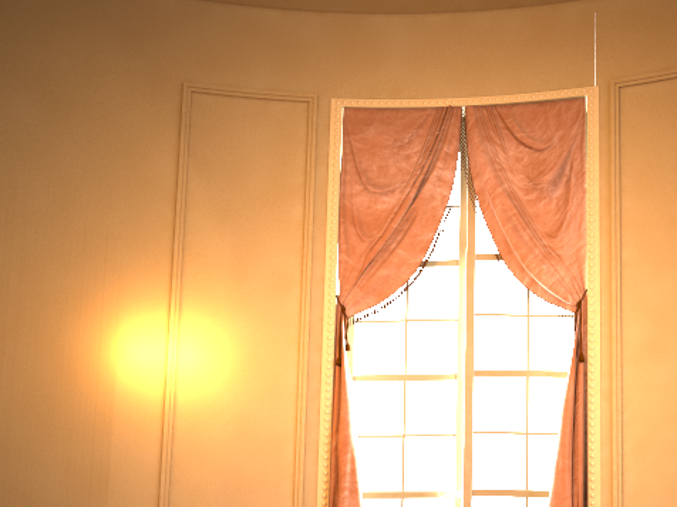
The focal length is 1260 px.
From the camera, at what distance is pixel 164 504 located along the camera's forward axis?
6236 mm

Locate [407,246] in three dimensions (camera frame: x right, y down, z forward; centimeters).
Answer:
(36, -4, 660)

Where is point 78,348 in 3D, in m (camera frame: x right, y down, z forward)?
(-1.26, 0.47, 6.35)

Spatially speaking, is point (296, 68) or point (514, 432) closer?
point (514, 432)

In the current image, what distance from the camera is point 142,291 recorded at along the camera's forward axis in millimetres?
6515

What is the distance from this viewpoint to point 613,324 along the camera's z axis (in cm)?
613

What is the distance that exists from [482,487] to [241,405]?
1.29 metres

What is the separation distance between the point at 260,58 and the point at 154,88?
586 mm

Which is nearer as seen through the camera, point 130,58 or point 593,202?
point 593,202

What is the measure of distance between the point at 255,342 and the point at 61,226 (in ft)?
3.61

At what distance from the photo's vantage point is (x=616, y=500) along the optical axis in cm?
588

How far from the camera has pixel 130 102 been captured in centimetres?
676

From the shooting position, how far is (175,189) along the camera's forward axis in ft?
22.0

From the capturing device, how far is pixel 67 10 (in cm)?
679

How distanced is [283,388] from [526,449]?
128cm

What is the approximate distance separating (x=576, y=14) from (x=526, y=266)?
4.56ft

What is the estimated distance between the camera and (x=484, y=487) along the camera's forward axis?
20.6 feet

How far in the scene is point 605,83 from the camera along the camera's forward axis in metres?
6.53

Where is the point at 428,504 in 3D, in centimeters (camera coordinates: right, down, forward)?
(46, 130, 643)

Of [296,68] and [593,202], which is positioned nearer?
[593,202]

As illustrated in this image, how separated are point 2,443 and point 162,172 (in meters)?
1.60
